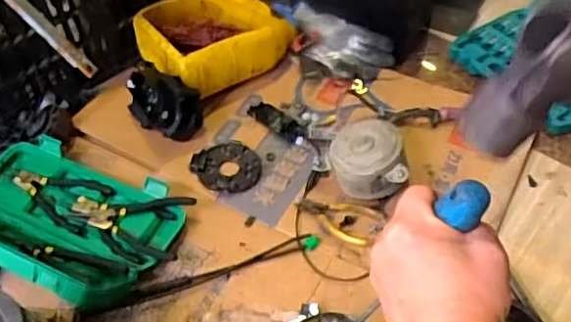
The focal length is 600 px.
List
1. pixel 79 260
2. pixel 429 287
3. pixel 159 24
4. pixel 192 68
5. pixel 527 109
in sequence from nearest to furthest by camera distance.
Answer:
pixel 527 109, pixel 429 287, pixel 79 260, pixel 192 68, pixel 159 24

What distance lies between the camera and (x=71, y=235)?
31.33 inches

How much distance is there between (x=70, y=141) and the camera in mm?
932

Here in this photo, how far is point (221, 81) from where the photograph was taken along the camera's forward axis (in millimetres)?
950

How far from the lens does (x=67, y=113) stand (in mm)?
947

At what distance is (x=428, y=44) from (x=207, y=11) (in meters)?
0.411

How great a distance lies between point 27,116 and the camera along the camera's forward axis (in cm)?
89.8

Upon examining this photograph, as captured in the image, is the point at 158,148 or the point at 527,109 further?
the point at 158,148

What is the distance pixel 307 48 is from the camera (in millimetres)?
1058

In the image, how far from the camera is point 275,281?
76.4cm

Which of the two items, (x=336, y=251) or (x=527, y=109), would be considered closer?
(x=527, y=109)

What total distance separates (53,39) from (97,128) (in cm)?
17.7

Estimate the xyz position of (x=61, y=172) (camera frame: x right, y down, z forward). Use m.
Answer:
(-0.316, 0.016, 0.860)

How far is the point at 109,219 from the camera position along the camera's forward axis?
0.810 m

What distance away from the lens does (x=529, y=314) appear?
0.707m

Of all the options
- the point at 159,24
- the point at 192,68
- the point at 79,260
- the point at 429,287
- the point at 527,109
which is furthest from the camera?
the point at 159,24

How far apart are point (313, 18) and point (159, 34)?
11.09 inches

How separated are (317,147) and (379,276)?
50.3cm

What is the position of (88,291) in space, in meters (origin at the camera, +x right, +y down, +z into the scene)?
(-0.213, 0.141, 0.662)

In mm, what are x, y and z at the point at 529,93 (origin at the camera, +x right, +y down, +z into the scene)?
(122, -34, 298)

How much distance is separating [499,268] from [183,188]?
57.3 cm

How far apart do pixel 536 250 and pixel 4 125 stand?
78.0 cm

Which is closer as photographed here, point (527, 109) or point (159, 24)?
point (527, 109)
